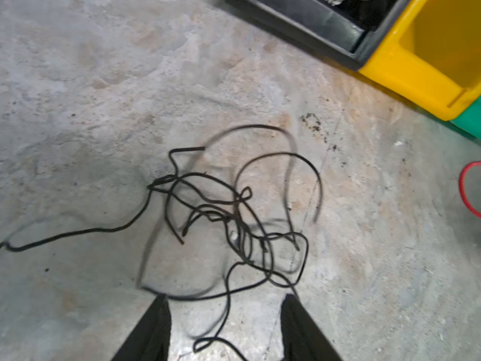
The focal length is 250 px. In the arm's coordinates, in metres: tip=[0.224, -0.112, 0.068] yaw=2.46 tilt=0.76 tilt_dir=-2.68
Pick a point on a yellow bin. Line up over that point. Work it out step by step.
Yellow bin: at (451, 46)
Spot straight below the gripper: (181, 272)
Offset right in the picture: about 0.255 m
Offset up in the picture: about 0.185 m
Picture right, in the arm's axes = (cos(yaw), sin(yaw)) = (cos(2.46), sin(2.46)) = (-0.777, 0.630)
Picture up, in the arm's axes = (-sin(yaw), cos(yaw)) = (-0.630, -0.777)
Move = offset right * picture right + offset up * picture up = 0.255 * (-0.777, 0.630) + 0.185 * (-0.630, -0.777) = (-0.315, 0.017) m
Target = tip + move = (0.224, -0.112) + (-0.315, 0.017) = (-0.091, -0.095) m
Distance to move = sqrt((-0.315)^2 + 0.017^2) = 0.315 m
Already lined up (within 0.02 m)? 0.315 >= 0.02, so no
